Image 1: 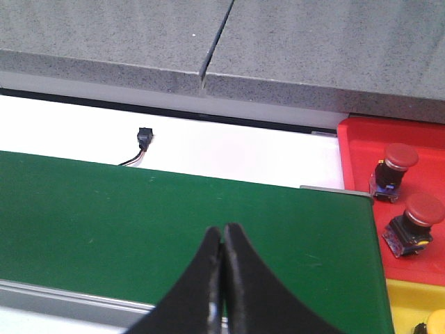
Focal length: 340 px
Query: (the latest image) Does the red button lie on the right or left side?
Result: Right
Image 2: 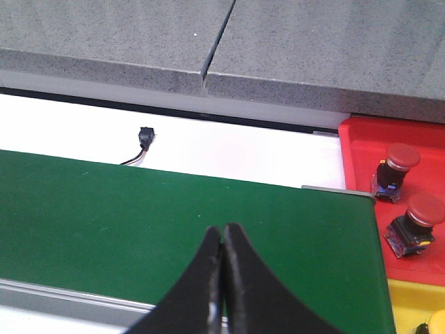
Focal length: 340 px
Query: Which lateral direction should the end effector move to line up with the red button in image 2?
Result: Right
